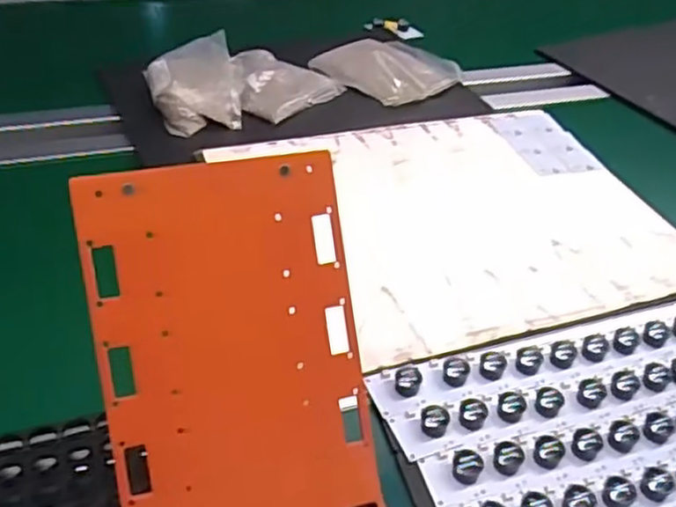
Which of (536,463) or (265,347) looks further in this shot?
(536,463)

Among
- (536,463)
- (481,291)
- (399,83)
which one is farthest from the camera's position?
(399,83)

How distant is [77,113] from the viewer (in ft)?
3.049

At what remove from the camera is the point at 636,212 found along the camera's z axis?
79.7 centimetres

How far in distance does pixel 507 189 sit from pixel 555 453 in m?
0.371

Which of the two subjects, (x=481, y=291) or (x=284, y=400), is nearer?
(x=284, y=400)

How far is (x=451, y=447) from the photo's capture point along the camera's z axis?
1.784ft

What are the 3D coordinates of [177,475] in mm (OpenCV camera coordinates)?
(-97, 135, 424)

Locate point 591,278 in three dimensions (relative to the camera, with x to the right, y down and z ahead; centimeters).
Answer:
(25.8, 2.5, 71.0)

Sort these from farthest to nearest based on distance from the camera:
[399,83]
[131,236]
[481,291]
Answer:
[399,83] > [481,291] > [131,236]

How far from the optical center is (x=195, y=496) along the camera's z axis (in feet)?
1.403

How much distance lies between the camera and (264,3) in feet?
4.554

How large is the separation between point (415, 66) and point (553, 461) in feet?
2.104

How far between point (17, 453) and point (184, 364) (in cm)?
17.5

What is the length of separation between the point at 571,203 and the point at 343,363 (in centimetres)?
45.7

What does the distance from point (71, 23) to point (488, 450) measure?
1187 mm

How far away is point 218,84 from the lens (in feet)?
2.948

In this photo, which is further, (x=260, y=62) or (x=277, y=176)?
(x=260, y=62)

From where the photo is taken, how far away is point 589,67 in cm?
145.9

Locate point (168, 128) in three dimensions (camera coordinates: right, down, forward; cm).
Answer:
(-21.1, -15.6, 87.1)

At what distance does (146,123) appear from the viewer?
89.1cm

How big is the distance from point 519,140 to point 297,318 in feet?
1.828

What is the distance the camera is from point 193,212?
42.6cm
